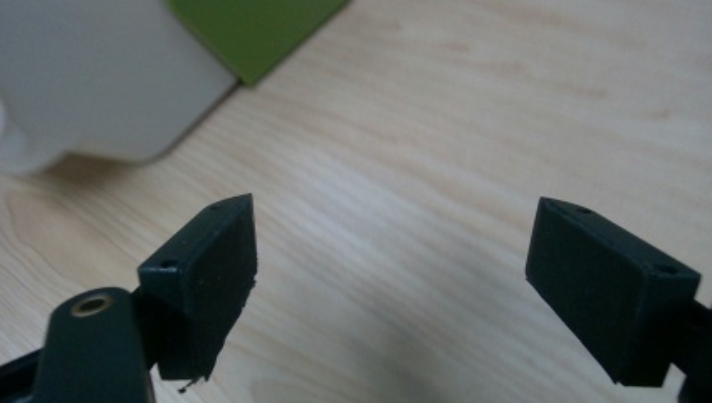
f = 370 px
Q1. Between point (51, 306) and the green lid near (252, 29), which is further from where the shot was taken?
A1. The green lid near (252, 29)

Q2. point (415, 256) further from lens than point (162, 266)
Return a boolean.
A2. True

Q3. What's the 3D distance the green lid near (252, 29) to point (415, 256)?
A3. About 14.7 centimetres

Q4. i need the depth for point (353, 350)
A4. About 14.0 centimetres

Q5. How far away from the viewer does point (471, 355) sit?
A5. About 13.8 centimetres

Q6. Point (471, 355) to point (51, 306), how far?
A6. About 17.1 centimetres

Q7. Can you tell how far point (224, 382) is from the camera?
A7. About 13.5 centimetres

